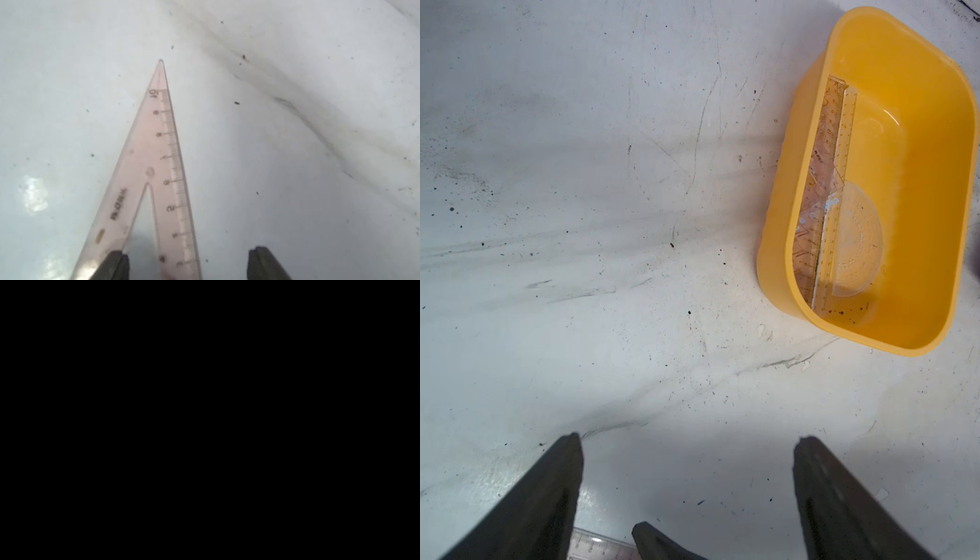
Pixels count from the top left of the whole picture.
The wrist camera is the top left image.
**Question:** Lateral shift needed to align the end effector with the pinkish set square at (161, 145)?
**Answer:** Should be 1.3 centimetres to the left.

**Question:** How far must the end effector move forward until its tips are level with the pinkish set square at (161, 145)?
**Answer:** Approximately 3.7 centimetres.

